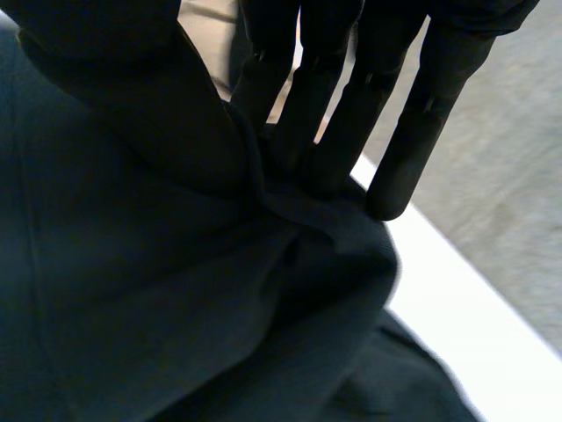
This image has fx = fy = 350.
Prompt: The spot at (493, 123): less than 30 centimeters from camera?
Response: No

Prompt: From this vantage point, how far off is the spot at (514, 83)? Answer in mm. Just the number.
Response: 618

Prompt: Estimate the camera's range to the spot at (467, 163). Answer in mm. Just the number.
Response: 680

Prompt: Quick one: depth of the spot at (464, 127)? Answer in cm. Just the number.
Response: 68.6

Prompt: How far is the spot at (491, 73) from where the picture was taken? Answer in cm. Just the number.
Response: 64.8

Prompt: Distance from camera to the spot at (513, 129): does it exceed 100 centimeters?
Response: No

